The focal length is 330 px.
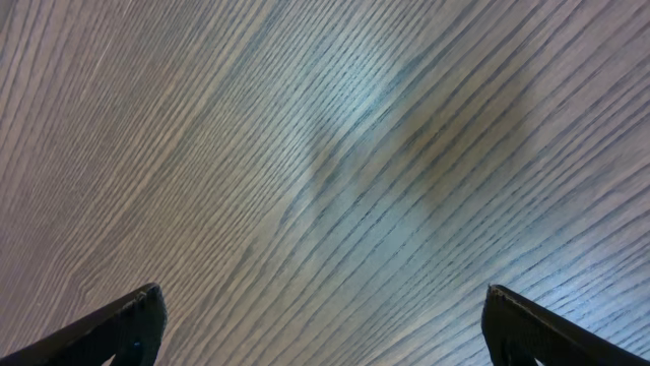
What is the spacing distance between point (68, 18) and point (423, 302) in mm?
322

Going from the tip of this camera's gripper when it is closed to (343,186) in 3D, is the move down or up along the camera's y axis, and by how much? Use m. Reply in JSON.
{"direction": "up", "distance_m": 0.032}

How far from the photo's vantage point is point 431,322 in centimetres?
22.2

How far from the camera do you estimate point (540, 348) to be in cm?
7.1

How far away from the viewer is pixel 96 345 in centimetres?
6.8

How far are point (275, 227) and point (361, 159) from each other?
0.256 ft

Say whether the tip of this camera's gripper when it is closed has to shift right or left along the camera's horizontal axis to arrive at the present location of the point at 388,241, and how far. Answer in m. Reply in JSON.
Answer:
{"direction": "right", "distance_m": 0.044}

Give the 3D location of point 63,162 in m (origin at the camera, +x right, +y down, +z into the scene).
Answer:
(-0.212, -0.016, 0.267)

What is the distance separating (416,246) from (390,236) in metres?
0.02

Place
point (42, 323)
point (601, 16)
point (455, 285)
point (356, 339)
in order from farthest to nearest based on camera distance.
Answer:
point (42, 323)
point (356, 339)
point (455, 285)
point (601, 16)

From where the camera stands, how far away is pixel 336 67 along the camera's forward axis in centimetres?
20.1

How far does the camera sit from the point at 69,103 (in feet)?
0.83

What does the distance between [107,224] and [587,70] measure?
345mm

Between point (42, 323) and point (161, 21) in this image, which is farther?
point (42, 323)

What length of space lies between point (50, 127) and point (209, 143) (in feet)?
0.47

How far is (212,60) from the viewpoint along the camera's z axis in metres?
0.22

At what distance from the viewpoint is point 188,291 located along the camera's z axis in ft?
0.87

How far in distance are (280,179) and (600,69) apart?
0.624ft

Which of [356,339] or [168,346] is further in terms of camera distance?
[168,346]

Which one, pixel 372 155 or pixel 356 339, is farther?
pixel 356 339

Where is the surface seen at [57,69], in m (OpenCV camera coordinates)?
(-0.202, -0.085, 0.249)

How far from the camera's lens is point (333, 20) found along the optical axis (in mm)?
195

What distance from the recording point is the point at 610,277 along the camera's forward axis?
189mm

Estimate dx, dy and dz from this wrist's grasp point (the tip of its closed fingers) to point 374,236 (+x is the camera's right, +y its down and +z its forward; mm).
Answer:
(35, 1, 123)

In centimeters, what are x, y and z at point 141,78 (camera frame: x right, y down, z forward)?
(-12.9, -7.3, 23.4)

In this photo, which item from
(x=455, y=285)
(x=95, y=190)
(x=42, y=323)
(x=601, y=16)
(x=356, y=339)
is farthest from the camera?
(x=42, y=323)

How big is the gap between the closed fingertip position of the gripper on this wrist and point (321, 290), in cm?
14.8
